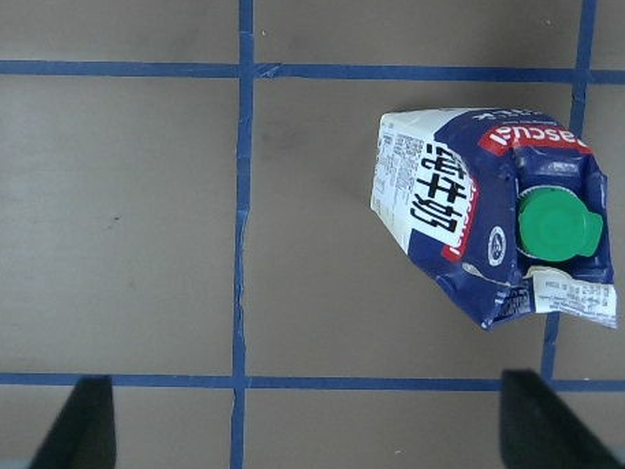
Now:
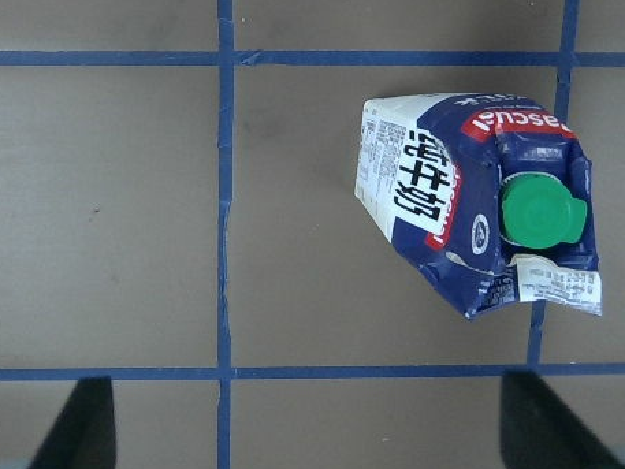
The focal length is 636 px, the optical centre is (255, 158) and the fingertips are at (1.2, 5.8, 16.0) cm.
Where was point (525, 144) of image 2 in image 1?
[542, 158]
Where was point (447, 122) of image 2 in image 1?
[465, 136]
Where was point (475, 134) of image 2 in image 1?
[492, 148]
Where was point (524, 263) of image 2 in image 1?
[540, 275]
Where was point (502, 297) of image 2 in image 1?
[518, 308]
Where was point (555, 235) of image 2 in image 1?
[571, 248]
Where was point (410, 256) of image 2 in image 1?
[427, 267]
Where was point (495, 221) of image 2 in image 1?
[511, 234]
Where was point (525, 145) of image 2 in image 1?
[542, 160]
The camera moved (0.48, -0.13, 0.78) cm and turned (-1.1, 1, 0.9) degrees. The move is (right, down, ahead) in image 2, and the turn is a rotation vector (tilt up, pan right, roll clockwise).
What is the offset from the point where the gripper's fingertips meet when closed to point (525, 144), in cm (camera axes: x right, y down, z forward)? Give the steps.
Match in image 1: (542, 158)
Lens distortion: small
With the camera's turn undone = (542, 158) rotated by (1.1, -1, -0.9) degrees = (529, 141)
Disparity in x = 529 - 525 = 4 px, too small to triangulate
Estimated depth: about 27.5 cm
Right of the camera = (x - centre x) * depth / focal length = (525 - 255) * 27.5 / 636 = 11.7 cm
Down from the camera = (y - centre y) * depth / focal length = (144 - 158) * 27.5 / 636 = -0.6 cm
Offset = (right, down, depth) - fingertips = (11.7, -0.6, 27.5) - (1.2, 5.8, 16.0) = (10.5, -6.4, 11.5) cm
Would closing now pinch that exact spot? no
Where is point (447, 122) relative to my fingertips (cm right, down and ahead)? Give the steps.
Match in image 1: (465, 136)
Lens distortion: small
With the camera's turn undone = (465, 136) rotated by (1.1, -1, -0.9) degrees = (452, 121)
Disparity in x = 452 - 447 = 5 px, too small to triangulate
Estimated depth: about 30.9 cm
Right of the camera = (x - centre x) * depth / focal length = (447 - 255) * 30.9 / 636 = 9.3 cm
Down from the camera = (y - centre y) * depth / focal length = (122 - 158) * 30.9 / 636 = -1.7 cm
Offset = (right, down, depth) - fingertips = (9.3, -1.7, 30.9) - (1.2, 5.8, 16.0) = (8.1, -7.5, 14.9) cm
Would closing now pinch that exact spot? no
